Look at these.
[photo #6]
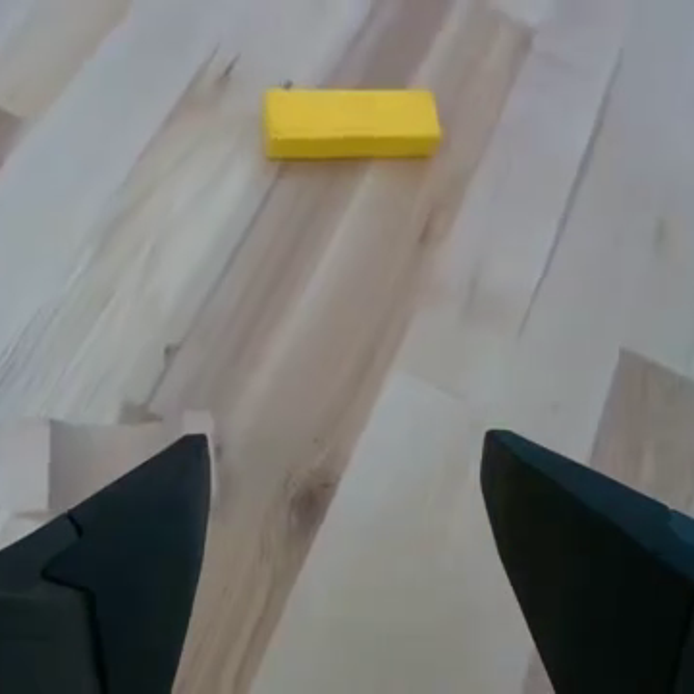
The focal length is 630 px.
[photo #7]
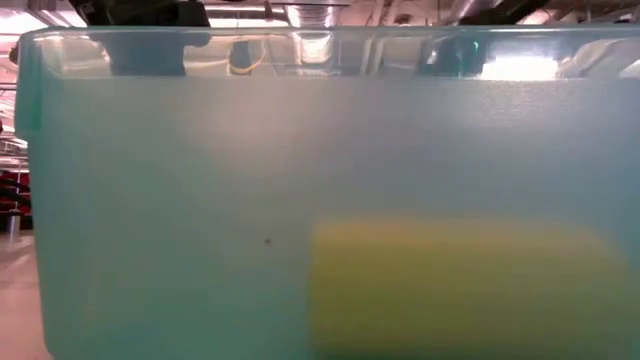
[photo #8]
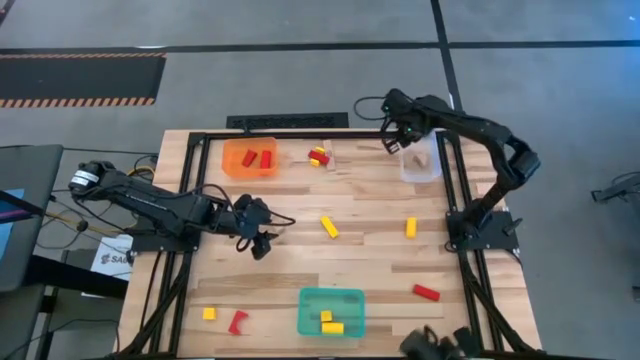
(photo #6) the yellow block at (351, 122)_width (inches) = 1.2
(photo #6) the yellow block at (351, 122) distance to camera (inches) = 10.3
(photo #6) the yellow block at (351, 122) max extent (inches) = 3.0
